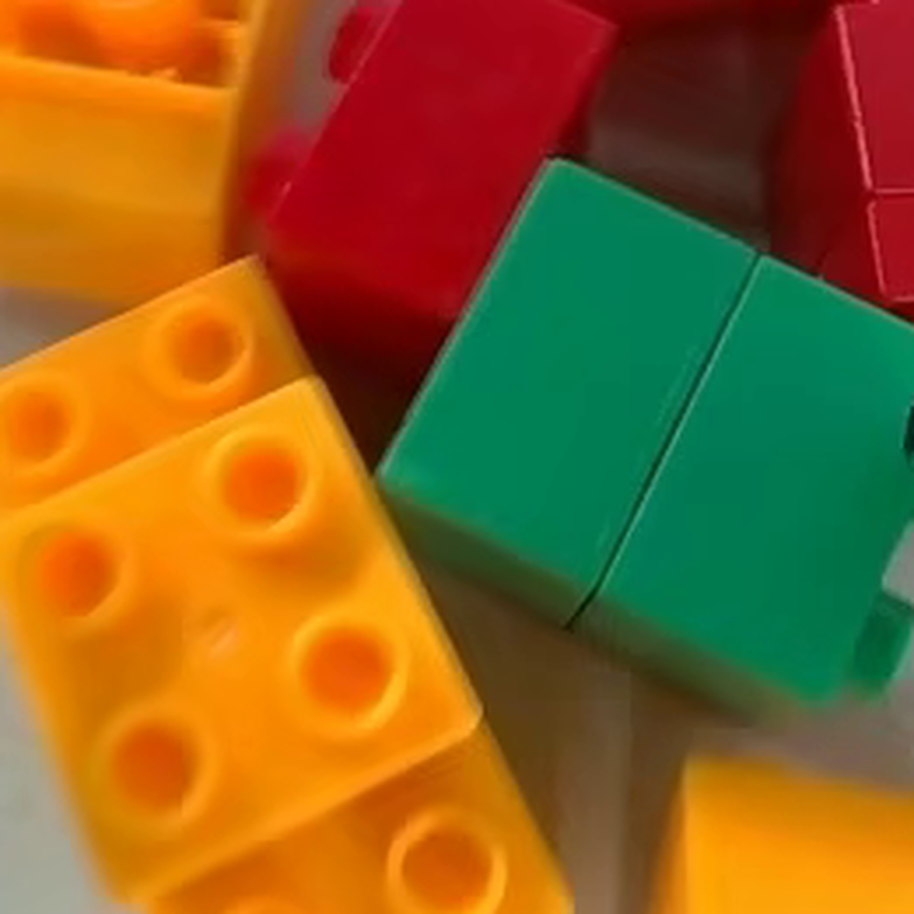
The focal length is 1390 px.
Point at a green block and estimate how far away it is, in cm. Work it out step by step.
Location: (520, 467)
Edges: (456, 334), (665, 441)
Span in the image = sqrt((665 - 456)^2 + (441 - 334)^2) = 235 px
Real span: about 1.7 cm
Depth = focal length * real span / span in the image = 1390 * 1.7 / 235 = 10.1 cm
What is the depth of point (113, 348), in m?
0.113
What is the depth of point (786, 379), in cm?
10.4
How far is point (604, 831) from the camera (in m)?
0.116
